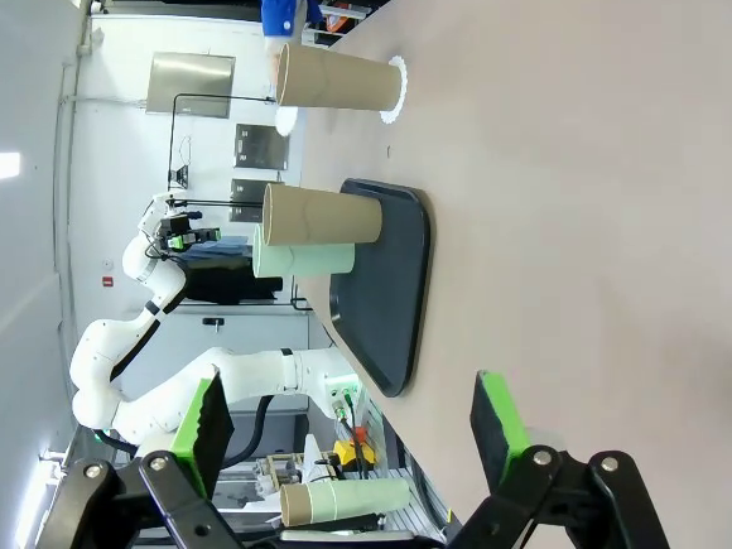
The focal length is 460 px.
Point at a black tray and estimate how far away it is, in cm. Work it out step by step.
Pixel: (376, 302)
Opposite edges: (368, 371), (389, 184)
Apparent span = sqrt((389 - 368)^2 + (371 - 184)^2) = 188 px
Real span ≈ 26.1 cm
Distance = focal length * real span / apparent span = 460 * 26.1 / 188 = 63.9 cm
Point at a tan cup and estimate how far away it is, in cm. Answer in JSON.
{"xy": [314, 76], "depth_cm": 53.4}
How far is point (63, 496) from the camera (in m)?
0.078
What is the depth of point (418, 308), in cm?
50.8
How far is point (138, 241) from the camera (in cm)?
105.5
